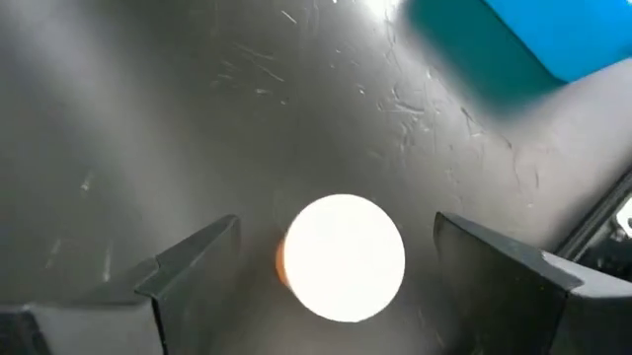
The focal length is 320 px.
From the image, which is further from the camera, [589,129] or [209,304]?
[589,129]

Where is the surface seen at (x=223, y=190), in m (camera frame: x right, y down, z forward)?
(-0.051, 0.009, 0.182)

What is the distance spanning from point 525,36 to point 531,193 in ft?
0.413

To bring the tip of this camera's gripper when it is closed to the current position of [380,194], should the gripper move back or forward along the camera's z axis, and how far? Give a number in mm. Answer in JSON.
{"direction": "forward", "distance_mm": 87}

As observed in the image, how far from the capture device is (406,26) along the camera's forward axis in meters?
0.234

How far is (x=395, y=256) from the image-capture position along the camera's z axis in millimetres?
126

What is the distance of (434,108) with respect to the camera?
0.218 metres

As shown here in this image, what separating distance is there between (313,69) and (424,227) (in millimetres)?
123

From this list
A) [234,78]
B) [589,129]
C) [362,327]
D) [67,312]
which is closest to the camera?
[67,312]

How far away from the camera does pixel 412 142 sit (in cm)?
20.9

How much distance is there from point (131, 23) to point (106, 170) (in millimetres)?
96

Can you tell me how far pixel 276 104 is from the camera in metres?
0.201

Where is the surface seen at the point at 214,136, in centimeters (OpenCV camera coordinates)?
(-5.9, -2.3, 18.9)

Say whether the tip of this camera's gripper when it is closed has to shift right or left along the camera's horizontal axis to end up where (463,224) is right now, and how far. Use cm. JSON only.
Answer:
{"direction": "right", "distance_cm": 3.4}

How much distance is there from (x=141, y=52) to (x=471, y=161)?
0.221 m

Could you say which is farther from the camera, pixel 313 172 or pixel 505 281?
pixel 313 172

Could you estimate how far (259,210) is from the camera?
18.2cm

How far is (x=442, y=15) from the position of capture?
0.242 metres

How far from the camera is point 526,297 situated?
69mm

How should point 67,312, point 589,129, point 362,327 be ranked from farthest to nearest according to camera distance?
point 589,129 → point 362,327 → point 67,312

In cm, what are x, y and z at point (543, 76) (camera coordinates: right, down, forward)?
(17.5, -7.6, 24.2)

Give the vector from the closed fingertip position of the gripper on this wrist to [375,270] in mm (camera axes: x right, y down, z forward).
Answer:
(13, 18, 14)

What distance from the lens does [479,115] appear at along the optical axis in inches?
8.76

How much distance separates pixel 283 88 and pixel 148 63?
83 millimetres

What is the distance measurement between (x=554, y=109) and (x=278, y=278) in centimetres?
23.1

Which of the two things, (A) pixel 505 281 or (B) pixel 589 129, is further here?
(B) pixel 589 129

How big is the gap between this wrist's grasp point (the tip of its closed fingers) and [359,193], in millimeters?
87
